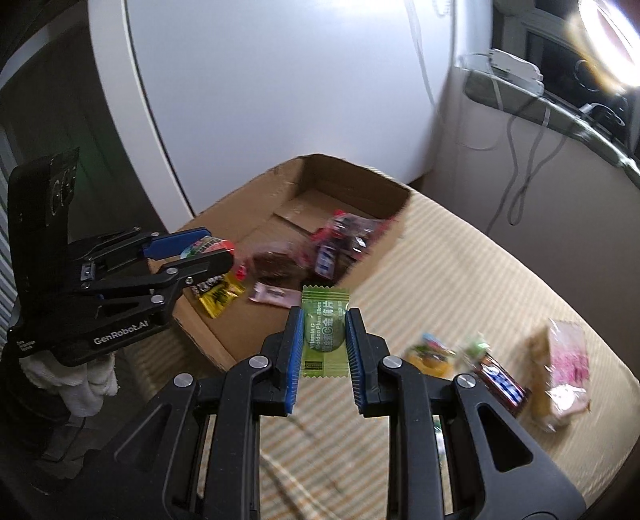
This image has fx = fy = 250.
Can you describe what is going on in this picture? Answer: Black robotic grippers are working at a table covered with a striped cloth, where packaged snacks lie both inside an open box and on the cloth.
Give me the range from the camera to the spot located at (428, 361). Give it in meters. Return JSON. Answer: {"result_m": 0.182}
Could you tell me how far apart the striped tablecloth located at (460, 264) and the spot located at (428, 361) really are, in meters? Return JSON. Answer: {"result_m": 0.133}
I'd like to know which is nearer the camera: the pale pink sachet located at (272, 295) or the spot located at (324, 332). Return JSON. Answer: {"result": "spot located at (324, 332)"}
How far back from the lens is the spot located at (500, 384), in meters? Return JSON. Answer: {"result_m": 0.150}
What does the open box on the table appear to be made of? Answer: Brown cardboard
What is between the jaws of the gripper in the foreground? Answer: A small green wrapped packet
